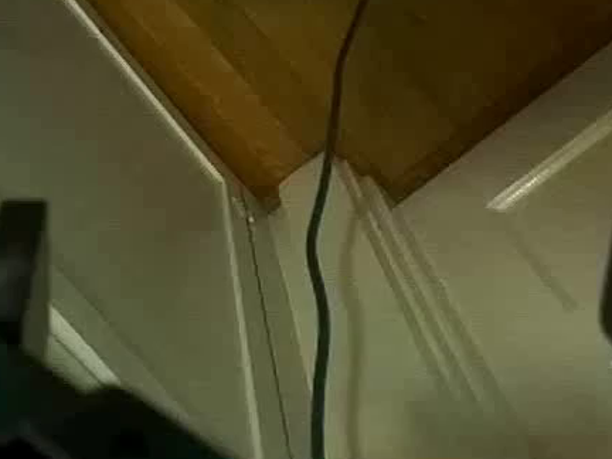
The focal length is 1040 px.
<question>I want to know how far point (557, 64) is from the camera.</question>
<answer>Estimated at 59.5 inches.</answer>
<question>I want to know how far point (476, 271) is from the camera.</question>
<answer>Estimated at 50.9 inches.</answer>
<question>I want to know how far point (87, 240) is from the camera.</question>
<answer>Estimated at 31.8 inches.</answer>
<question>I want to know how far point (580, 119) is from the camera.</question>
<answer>Estimated at 55.6 inches.</answer>
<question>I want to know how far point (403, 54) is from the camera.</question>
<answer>Estimated at 58.1 inches.</answer>
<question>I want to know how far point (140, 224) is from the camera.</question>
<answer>Estimated at 38.4 inches.</answer>
